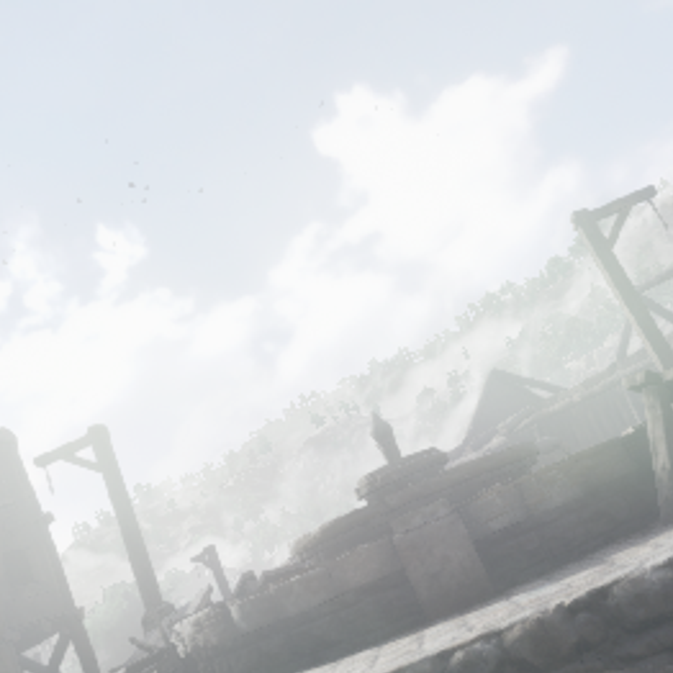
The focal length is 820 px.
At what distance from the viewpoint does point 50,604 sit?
73.3 feet

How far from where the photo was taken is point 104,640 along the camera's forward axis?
7655 centimetres

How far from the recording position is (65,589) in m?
22.8

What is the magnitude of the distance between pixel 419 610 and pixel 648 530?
190 centimetres

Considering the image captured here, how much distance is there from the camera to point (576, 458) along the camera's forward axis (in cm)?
718

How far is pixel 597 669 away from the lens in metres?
3.85

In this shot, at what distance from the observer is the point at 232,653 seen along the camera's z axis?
25.4 ft

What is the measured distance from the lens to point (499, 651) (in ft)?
12.8

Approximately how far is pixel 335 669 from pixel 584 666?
263 centimetres

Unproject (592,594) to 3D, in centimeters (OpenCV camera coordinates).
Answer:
(112, 116, 393)

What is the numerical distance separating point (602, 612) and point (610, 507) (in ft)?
11.7

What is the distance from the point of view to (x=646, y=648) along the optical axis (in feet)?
12.7

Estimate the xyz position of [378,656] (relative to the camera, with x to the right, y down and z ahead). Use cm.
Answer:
(25, 216, 575)

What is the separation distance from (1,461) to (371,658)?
20.3 m

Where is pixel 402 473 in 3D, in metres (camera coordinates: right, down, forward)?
(0.67, 1.53, 9.45)

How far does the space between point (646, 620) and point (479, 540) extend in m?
3.10

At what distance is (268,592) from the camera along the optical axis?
733 centimetres
